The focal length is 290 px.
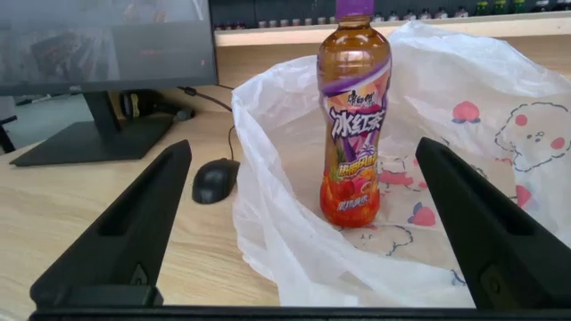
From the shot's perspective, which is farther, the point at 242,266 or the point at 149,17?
the point at 149,17

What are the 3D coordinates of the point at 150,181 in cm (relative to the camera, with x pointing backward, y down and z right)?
(-9.5, 0.7, -4.3)

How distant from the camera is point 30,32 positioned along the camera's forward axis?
0.479 m

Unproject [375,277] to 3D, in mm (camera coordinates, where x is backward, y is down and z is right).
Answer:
(-210, 84, 64)

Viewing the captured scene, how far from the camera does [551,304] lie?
62 mm

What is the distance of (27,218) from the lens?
0.389 m

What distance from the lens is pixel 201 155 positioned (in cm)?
49.2

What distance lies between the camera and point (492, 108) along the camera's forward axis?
312 mm

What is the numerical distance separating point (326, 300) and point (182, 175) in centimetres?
14.0

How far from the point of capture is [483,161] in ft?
1.077

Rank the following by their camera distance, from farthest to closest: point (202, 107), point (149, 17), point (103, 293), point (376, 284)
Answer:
1. point (202, 107)
2. point (149, 17)
3. point (376, 284)
4. point (103, 293)

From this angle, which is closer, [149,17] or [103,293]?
[103,293]

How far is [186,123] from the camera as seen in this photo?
0.624 metres

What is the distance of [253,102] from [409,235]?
20.8cm

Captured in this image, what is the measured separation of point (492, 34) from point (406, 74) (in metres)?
0.149

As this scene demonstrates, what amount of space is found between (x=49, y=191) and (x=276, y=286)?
39.5 centimetres

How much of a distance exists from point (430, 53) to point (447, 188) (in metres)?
0.247

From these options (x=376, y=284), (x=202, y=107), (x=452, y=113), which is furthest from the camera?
(x=202, y=107)

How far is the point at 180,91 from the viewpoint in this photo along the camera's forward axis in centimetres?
66.2

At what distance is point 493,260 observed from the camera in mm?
76

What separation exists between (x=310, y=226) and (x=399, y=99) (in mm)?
213

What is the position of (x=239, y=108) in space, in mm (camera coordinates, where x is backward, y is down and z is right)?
(-280, -49, -43)

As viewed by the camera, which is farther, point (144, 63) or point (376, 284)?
point (144, 63)
